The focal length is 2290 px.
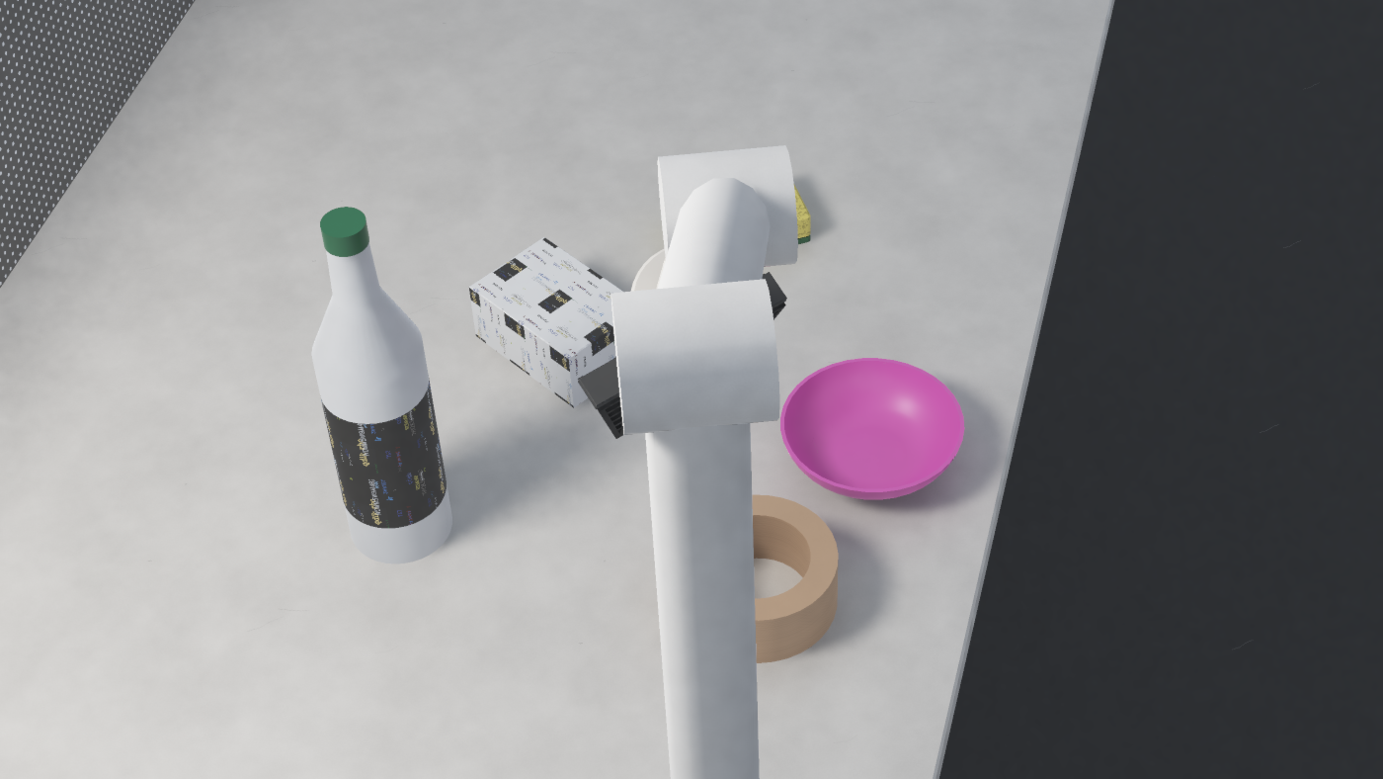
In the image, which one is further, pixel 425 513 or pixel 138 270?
pixel 138 270

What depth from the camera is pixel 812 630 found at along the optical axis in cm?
160.1

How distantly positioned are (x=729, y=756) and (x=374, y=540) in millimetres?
630

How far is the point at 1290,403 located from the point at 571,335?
4.231 ft

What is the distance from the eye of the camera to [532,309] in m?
1.780

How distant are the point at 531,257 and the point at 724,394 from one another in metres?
0.934

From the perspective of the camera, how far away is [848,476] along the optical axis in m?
1.717

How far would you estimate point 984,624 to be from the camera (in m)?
2.544

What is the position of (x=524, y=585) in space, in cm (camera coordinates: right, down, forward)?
(-12.1, 14.2, 166.1)

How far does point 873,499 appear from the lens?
1.680 meters

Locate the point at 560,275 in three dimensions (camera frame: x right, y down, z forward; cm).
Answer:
(-10.3, -9.0, 180.6)

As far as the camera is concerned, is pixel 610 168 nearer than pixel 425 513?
No

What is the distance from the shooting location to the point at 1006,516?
2.651 metres

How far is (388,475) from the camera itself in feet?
5.281

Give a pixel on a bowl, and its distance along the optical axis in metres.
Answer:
[871, 428], 1.751 metres

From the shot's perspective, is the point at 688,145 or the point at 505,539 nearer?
the point at 505,539

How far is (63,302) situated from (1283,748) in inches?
52.53

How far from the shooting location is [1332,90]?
10.382 ft

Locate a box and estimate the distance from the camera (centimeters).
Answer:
[547, 317], 177.3 centimeters
